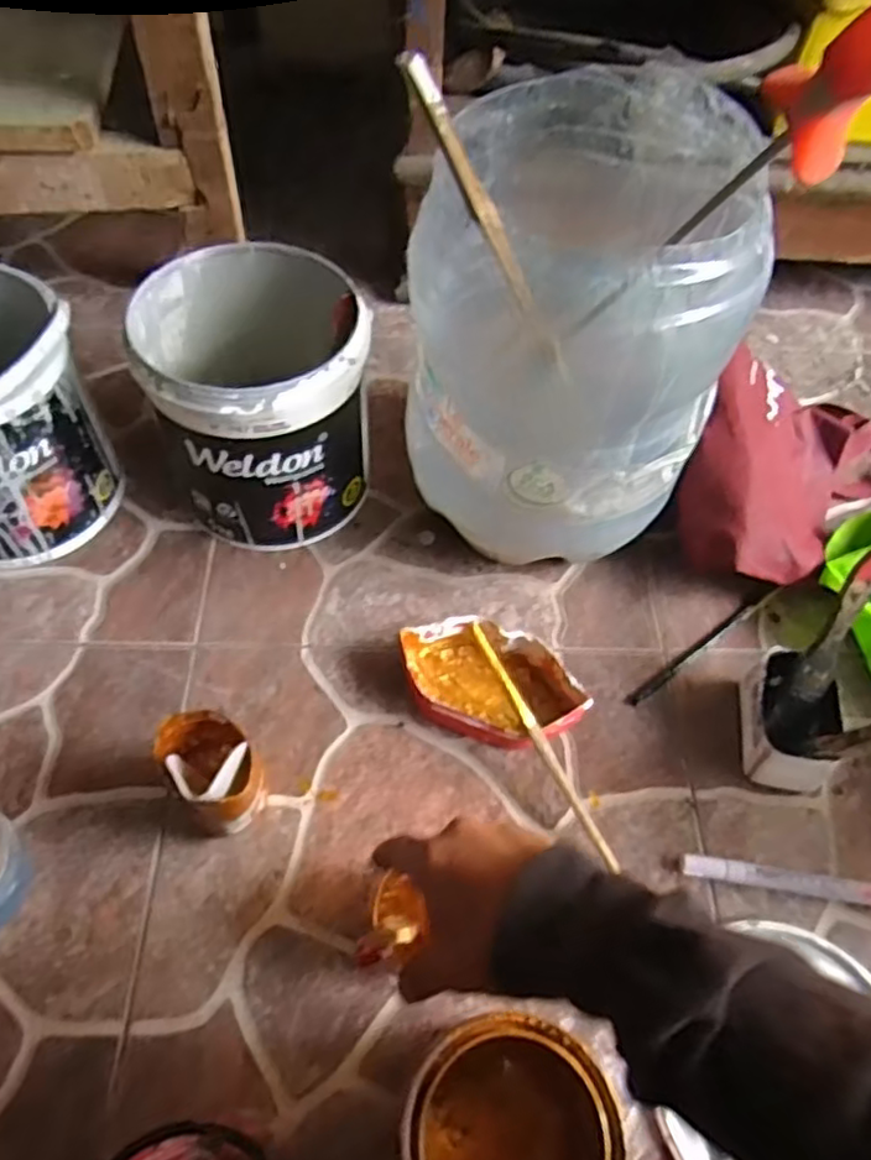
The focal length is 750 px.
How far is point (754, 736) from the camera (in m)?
0.55
